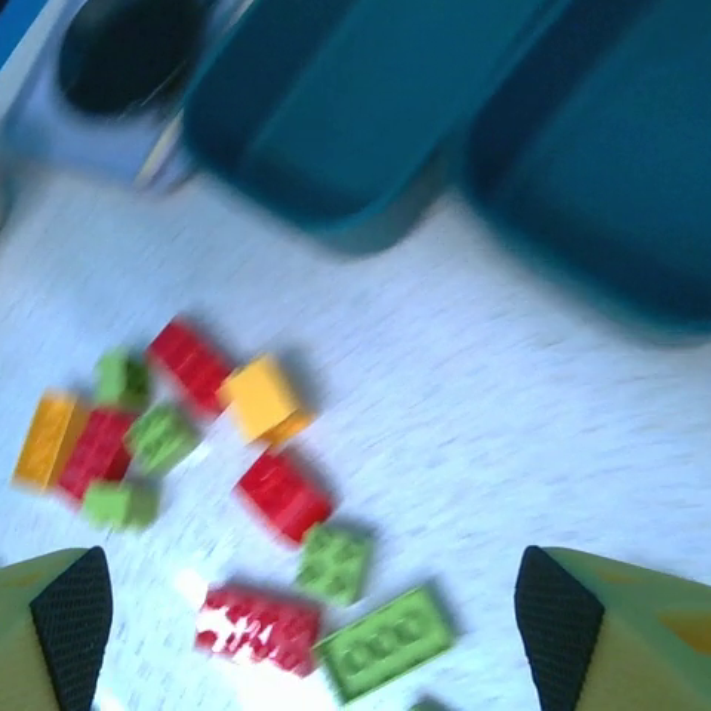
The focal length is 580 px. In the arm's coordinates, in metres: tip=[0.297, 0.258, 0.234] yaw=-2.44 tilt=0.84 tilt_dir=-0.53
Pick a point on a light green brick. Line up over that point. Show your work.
Light green brick: at (406, 633)
Spot straight below the gripper: (464, 558)
Error right in the image: about -0.029 m
Error up in the image: about -0.034 m
Image right, in the arm's axes = (cos(yaw), sin(yaw)) = (cos(-2.44), sin(-2.44)) = (-0.764, -0.645)
Image up, in the arm's axes = (-sin(yaw), cos(yaw)) = (0.645, -0.764)
Move = error right * image right + error up * image up = -0.029 * (-0.764, -0.645) + (-0.034) * (0.645, -0.764) = (0.000, 0.045) m
New position = tip + move = (0.297, 0.258) + (0.000, 0.045) = (0.297, 0.303) m
Length of the move = sqrt(0.000^2 + 0.045^2) = 0.045 m
Already lined up (within 0.02 m)? 0.045 >= 0.02, so no
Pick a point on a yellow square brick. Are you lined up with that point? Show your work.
Yellow square brick: at (270, 414)
Spot straight below the gripper: (464, 558)
Error right in the image: about -0.093 m
Error up in the image: about 0.076 m
Image right, in the arm's axes = (cos(yaw), sin(yaw)) = (cos(-2.44), sin(-2.44)) = (-0.764, -0.645)
Image up, in the arm's axes = (-sin(yaw), cos(yaw)) = (0.645, -0.764)
Move = error right * image right + error up * image up = -0.093 * (-0.764, -0.645) + 0.076 * (0.645, -0.764) = (0.120, 0.002) m
New position = tip + move = (0.297, 0.258) + (0.120, 0.002) = (0.417, 0.260) m
Length of the move = sqrt(0.120^2 + 0.002^2) = 0.120 m
Lined up (within 0.02 m)? 0.120 >= 0.02, so no
